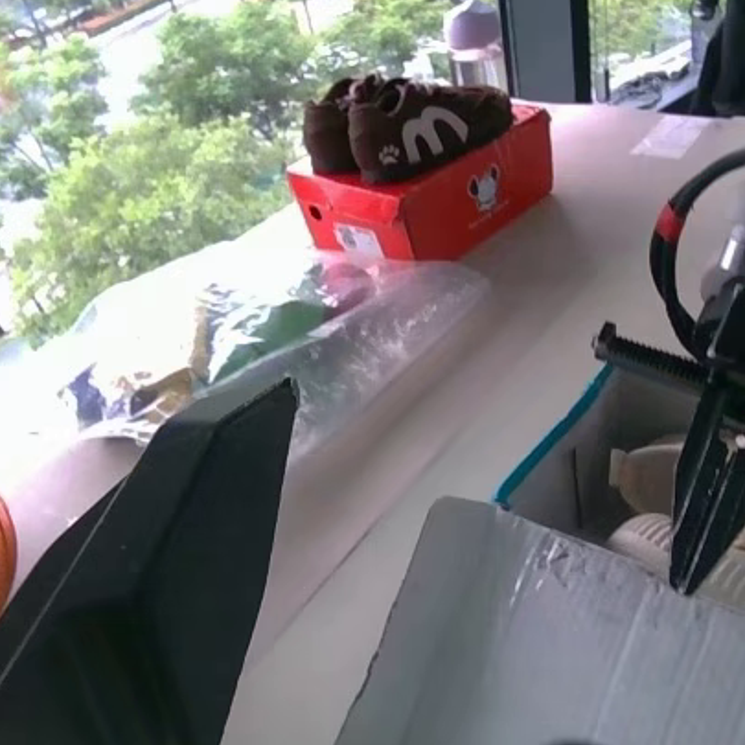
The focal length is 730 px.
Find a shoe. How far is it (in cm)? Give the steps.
Pixel: (412, 127)
Edges: (413, 83), (445, 162)
Size in pixels = √((445 - 413)² + (162 - 83)²) = 85 px
Physical size ≈ 6.3 cm
Distance from the camera = focal length · physical size / size in pixels = 730 · 6.3 / 85 = 54.1 cm
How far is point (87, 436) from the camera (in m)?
0.467
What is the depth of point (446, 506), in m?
0.306
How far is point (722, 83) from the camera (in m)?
1.150
